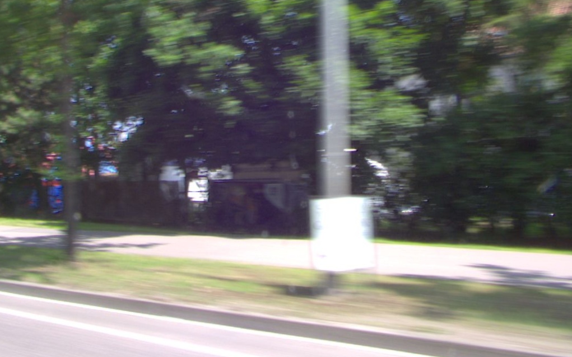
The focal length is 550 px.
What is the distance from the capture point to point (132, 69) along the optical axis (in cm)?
1686

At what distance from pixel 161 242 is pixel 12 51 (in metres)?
4.93

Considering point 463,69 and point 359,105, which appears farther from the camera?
point 463,69

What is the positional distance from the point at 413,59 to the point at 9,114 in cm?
1734

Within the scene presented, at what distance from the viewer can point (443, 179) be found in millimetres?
16018

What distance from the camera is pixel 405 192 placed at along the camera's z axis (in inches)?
645

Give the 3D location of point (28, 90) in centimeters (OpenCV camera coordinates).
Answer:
(-1142, -374, 2367)

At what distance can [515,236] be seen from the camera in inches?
639

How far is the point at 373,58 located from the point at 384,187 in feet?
20.7

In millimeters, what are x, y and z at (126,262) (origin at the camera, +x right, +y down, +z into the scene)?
(-2763, 1390, 9296)

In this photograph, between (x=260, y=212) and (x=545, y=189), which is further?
(x=260, y=212)

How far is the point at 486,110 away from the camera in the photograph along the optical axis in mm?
14029

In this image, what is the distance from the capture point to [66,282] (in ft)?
24.2

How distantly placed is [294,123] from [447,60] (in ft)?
15.7

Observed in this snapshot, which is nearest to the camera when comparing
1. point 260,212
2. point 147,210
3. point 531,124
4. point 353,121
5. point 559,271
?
point 559,271

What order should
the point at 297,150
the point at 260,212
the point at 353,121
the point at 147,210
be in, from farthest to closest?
the point at 147,210 > the point at 260,212 > the point at 297,150 > the point at 353,121

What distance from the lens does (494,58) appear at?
575 inches

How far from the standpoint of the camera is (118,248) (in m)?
11.2

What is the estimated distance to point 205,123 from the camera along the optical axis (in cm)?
1488

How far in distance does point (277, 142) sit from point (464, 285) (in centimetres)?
684

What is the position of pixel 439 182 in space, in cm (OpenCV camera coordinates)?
(429, 12, 1583)

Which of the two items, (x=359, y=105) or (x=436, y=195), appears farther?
(x=436, y=195)

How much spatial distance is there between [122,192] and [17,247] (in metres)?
13.5
